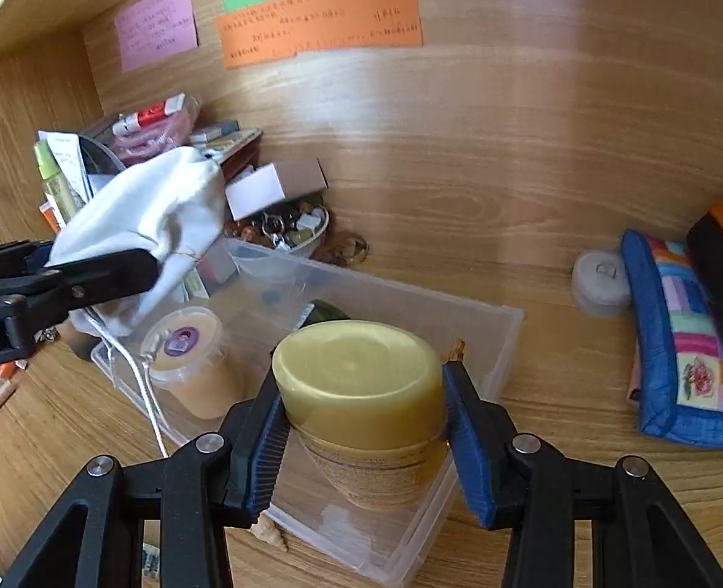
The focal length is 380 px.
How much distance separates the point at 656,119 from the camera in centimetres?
21.5

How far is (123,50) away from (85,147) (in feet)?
0.741

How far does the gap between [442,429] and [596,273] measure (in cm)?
27.5

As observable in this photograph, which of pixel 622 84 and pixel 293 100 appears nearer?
pixel 622 84

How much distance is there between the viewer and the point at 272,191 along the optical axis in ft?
1.063

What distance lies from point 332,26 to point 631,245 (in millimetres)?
326

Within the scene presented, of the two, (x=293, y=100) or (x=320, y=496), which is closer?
(x=320, y=496)

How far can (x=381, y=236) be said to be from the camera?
0.399 metres

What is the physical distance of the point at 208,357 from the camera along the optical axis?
0.761 feet

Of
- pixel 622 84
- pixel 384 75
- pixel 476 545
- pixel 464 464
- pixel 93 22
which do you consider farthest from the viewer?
pixel 93 22

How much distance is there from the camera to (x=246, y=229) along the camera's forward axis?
0.351 m

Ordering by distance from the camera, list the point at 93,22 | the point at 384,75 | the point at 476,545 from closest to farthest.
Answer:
the point at 476,545, the point at 384,75, the point at 93,22

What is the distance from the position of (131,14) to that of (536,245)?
54.1 cm

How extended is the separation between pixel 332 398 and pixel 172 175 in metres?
0.116

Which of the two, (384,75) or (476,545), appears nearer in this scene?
(476,545)

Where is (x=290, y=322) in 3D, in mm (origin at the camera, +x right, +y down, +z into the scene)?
(-64, 26, 340)

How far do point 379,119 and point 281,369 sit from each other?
0.286 m

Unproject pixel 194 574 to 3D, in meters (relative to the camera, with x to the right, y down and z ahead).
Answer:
(-0.026, 0.044, 0.043)

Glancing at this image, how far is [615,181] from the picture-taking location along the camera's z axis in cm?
26.7

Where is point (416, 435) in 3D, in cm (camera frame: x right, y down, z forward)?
(1.4, 3.7, 9.3)

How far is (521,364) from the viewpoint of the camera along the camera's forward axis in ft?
0.892

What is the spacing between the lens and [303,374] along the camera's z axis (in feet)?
0.318

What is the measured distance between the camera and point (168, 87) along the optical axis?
368mm
